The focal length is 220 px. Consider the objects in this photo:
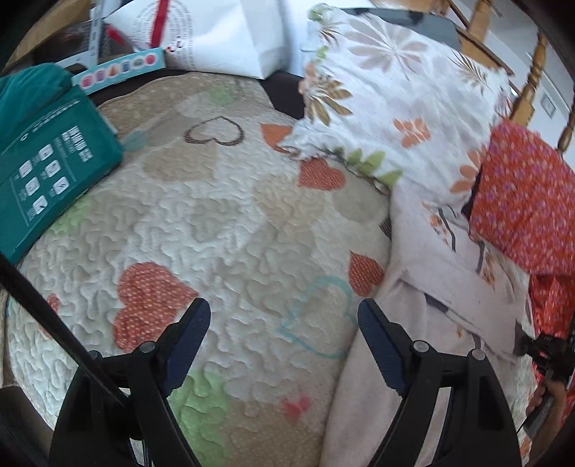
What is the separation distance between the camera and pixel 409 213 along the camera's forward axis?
35.2 centimetres

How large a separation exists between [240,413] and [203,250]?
162 mm

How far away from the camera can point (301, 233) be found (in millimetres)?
275

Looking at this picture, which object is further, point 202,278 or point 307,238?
point 307,238

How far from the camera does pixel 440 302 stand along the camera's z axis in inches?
10.28

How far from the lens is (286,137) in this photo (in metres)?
0.377

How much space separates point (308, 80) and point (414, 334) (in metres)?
0.500

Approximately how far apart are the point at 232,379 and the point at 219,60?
58.3 cm

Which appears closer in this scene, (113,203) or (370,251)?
(113,203)

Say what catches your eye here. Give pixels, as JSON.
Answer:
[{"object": "green pack", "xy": [50, 169]}, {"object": "white bag", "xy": [230, 39]}]

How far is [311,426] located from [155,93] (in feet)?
1.848

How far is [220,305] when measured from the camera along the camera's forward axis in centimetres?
19.2

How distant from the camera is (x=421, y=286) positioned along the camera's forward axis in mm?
271

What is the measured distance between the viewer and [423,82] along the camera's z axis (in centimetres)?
26.8

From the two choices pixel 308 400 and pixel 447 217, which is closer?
pixel 308 400

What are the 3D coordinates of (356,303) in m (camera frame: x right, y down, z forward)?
(0.083, 0.072, 0.238)

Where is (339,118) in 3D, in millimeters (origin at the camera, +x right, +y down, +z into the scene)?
(100, -223, 348)

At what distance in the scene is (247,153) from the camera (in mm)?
336
